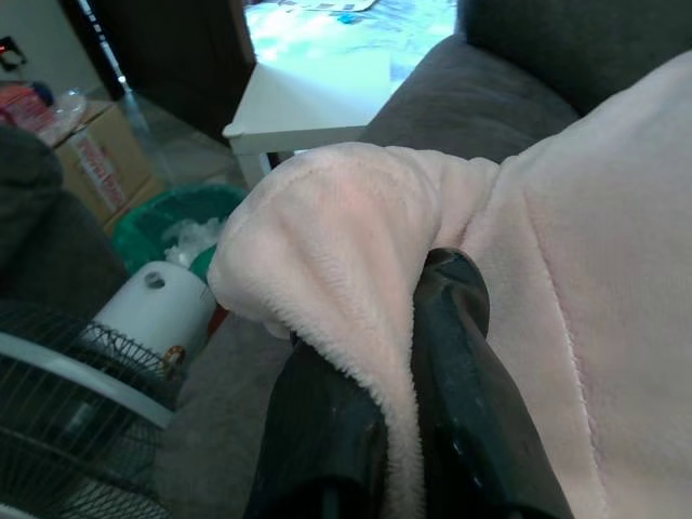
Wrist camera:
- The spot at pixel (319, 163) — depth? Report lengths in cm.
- 7.6 centimetres
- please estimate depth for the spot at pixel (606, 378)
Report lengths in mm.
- 85 millimetres
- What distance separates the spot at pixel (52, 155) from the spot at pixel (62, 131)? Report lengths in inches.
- 11.0 inches
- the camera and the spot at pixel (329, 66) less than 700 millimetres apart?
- No
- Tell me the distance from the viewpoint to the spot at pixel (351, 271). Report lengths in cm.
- 6.3 centimetres
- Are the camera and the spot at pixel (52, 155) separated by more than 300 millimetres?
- Yes
